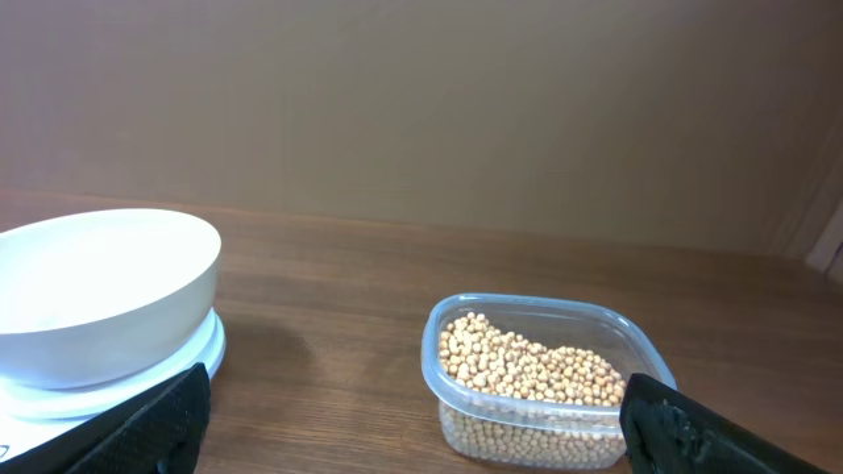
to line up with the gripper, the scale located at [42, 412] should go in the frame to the right.
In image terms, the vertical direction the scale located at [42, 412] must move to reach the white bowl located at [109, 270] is up.
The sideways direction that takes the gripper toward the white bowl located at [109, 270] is left.
